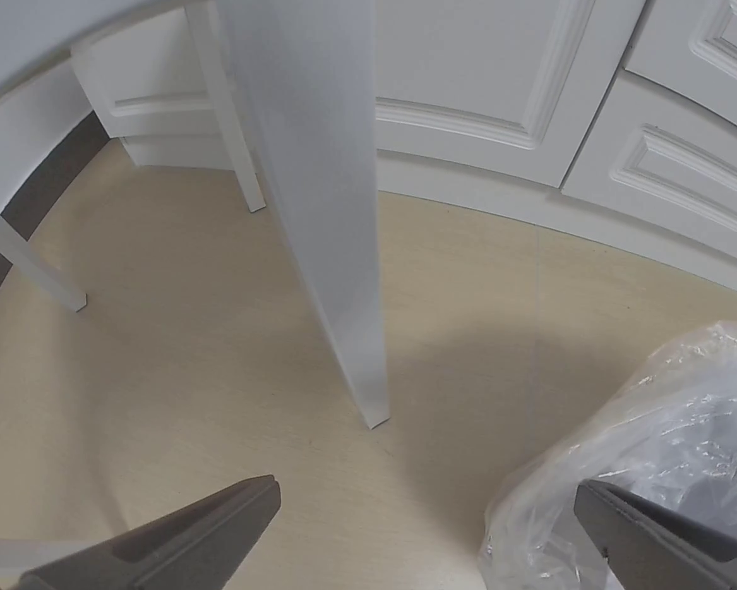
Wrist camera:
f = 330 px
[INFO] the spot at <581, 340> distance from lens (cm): 36
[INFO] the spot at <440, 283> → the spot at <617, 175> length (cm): 27
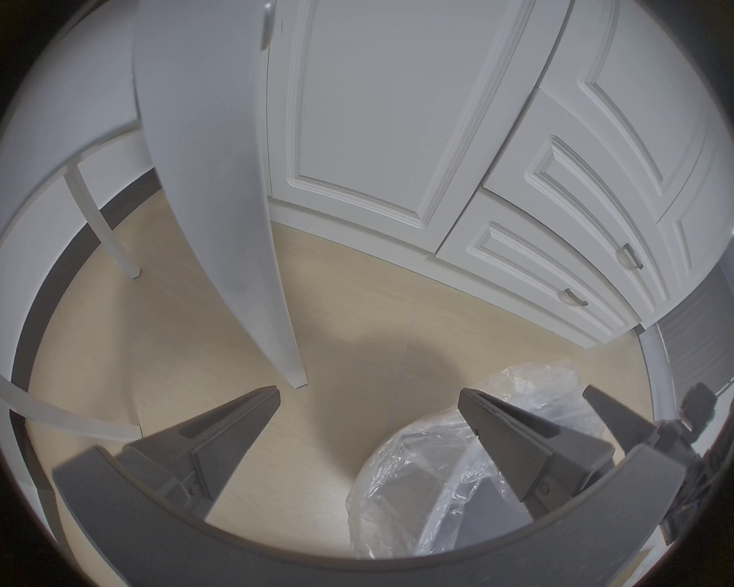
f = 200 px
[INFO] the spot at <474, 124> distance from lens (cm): 21
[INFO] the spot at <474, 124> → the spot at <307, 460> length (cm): 56
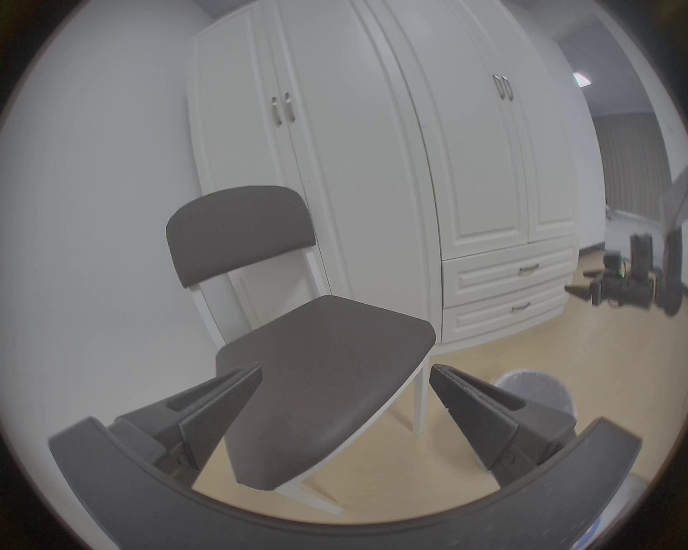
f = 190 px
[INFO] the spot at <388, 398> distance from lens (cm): 22
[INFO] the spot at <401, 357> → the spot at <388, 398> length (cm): 7
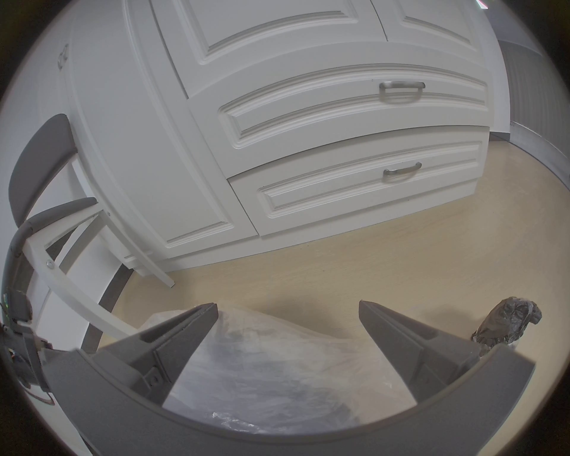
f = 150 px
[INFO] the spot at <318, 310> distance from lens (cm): 30
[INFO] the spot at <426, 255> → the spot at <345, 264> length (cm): 21
